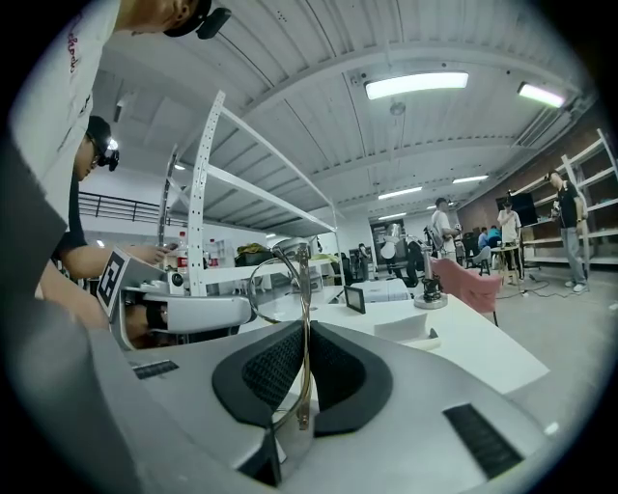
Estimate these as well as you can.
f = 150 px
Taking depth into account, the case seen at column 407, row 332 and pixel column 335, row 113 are 94 in apart.
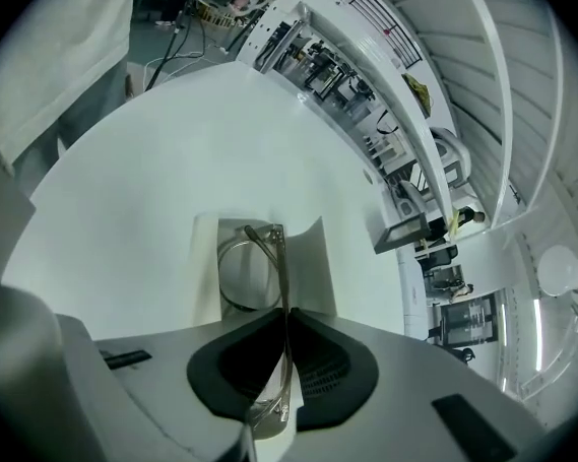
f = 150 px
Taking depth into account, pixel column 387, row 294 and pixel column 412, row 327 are 28 in apart.
